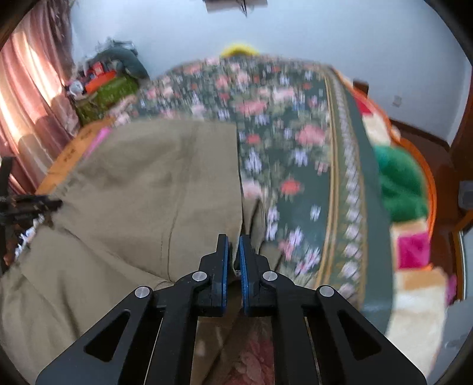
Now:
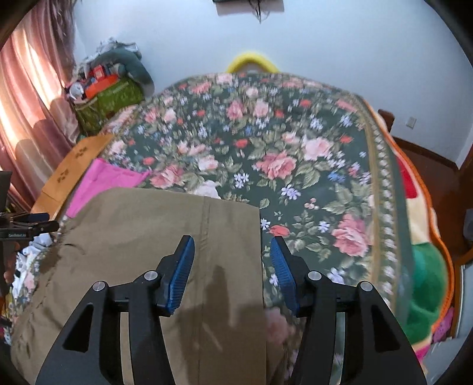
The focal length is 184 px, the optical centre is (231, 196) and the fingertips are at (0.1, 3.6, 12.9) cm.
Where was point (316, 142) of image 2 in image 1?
[284, 92]
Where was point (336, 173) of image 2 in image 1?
[298, 107]
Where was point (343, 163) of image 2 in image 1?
[304, 101]
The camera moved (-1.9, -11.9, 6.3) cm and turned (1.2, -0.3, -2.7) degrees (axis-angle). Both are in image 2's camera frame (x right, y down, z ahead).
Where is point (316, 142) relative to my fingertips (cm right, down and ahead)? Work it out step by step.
Same point in image 1: (284, 92)
Lens distortion: too large to triangulate
Depth by eye ≈ 27.9 cm
Right of the camera ≈ 14.4 cm
Down from the camera ≈ -9.2 cm
Offset = (right, down, depth) − fingertips = (14.4, -9.2, 27.9) − (0.1, 3.6, 12.9) = (14.3, -12.8, 15.0) cm
If I closed now, would that point be between the fingertips? no
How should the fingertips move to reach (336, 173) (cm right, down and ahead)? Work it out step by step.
Same point in image 1: (298, 107)
Lens distortion: too large to triangulate
Depth by eye ≈ 23.3 cm
Right of the camera ≈ 15.2 cm
Down from the camera ≈ -3.3 cm
Offset = (right, down, depth) − fingertips = (15.2, -3.3, 23.3) − (0.1, 3.6, 12.9) = (15.1, -6.9, 10.4) cm
If I closed now, would that point be between the fingertips? no
